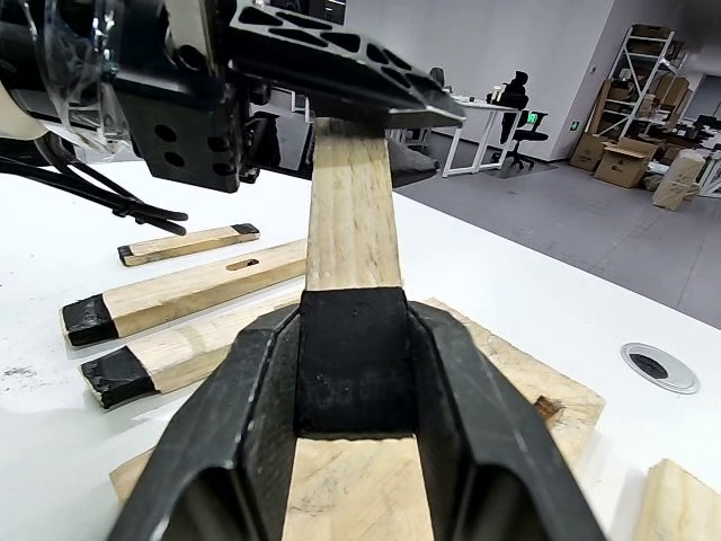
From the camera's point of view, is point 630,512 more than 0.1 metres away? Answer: Yes
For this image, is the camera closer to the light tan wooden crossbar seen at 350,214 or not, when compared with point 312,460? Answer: Yes
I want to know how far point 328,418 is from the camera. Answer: The camera is separated from point 328,418 by 7.6 centimetres.
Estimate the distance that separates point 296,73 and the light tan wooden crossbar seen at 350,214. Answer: The distance of point 296,73 from the light tan wooden crossbar seen at 350,214 is about 4.8 centimetres.
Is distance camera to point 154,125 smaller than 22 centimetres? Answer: Yes
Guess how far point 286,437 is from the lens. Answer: From where the picture was taken, point 286,437 is about 7.0 centimetres away.
